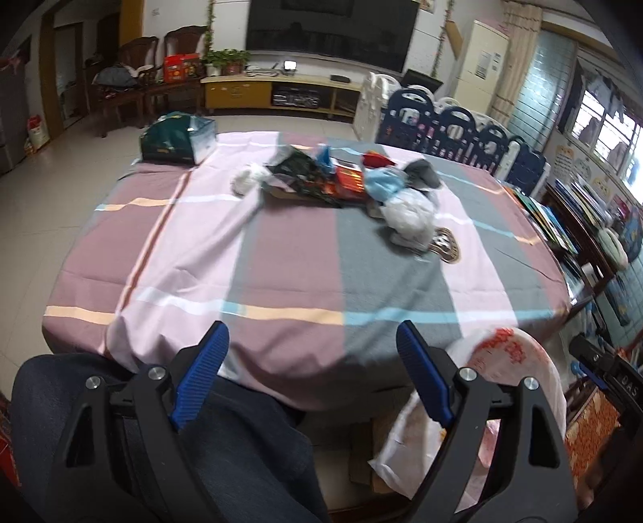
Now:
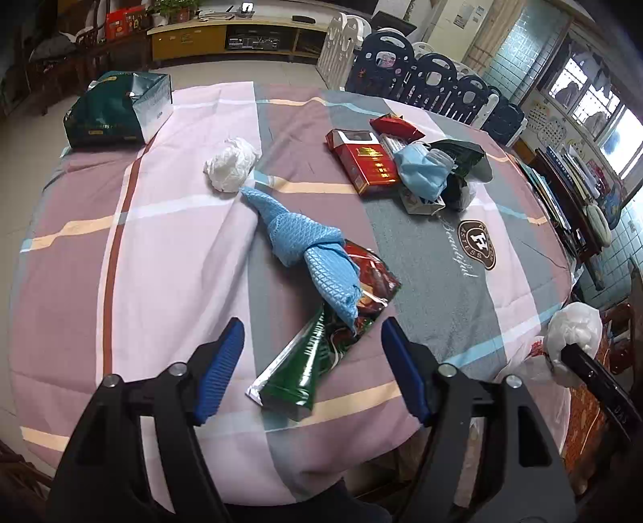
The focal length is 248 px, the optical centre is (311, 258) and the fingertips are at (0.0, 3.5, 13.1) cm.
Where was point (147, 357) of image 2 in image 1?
[167, 264]
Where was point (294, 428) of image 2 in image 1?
[241, 316]
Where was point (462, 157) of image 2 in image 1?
[420, 174]
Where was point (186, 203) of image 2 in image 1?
[216, 197]
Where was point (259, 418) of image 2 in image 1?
[222, 305]
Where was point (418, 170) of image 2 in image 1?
[376, 180]
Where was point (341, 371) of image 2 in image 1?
[287, 294]
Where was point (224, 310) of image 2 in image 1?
[222, 245]
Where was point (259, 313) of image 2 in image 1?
[244, 254]
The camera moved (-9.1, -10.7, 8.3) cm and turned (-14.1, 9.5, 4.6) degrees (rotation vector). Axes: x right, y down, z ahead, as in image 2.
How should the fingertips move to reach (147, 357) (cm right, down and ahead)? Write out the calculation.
In image 1: (167, 264)
Lens distortion: too large to triangulate
Estimated depth ~ 14.1 cm
Right of the camera ~ -12.0 cm
Down from the camera ~ 7.3 cm
Offset = (right, down, depth) - fingertips = (-12.0, 7.3, 14.1) - (0.0, 3.5, 13.1) = (-12.0, 3.8, 1.0) cm
Is that point where the fingertips would close? no
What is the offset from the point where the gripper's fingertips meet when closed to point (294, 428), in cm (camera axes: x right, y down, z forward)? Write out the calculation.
In image 1: (241, 316)
Lens distortion: too large to triangulate
Estimated depth ~ 13.8 cm
Right of the camera ~ -1.1 cm
Down from the camera ~ 11.5 cm
Offset = (right, down, depth) - fingertips = (-1.1, 11.5, 13.8) - (0.0, 3.5, 13.1) = (-1.1, 8.0, 0.7) cm
Is that point where the fingertips would close? no
